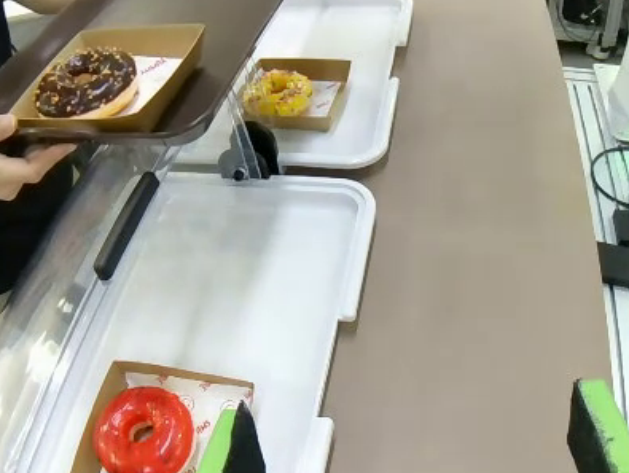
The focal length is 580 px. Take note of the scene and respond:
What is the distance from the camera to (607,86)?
0.974 meters

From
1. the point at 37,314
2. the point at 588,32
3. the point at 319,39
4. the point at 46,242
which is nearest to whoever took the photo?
the point at 37,314

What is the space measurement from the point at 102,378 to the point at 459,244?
1.267ft

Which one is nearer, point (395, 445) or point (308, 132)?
point (395, 445)

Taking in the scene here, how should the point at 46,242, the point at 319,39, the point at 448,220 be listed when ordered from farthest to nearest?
the point at 319,39 → the point at 448,220 → the point at 46,242

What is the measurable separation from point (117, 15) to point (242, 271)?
1.106ft

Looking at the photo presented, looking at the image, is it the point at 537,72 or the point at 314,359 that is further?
the point at 537,72

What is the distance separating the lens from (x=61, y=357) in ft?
1.236

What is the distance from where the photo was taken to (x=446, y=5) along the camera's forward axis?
939mm

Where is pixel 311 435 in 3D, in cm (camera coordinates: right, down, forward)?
(-0.4, 16.2, 45.2)

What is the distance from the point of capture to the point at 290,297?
563 mm

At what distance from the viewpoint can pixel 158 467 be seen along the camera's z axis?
434 mm

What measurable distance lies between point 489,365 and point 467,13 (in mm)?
655

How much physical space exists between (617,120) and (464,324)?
615mm

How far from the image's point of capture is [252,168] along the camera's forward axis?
631 millimetres

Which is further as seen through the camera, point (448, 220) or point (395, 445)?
point (448, 220)

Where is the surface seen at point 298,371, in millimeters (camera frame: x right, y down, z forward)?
(-15, 121, 509)

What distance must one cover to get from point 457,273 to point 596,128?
54.0 cm

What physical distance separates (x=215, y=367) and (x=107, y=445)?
0.127 meters

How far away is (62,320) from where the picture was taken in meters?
0.387

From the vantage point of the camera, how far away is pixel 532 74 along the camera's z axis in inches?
30.69

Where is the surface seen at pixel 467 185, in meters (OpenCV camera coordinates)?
(0.175, -0.059, 0.646)

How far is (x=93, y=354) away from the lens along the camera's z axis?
0.546 m
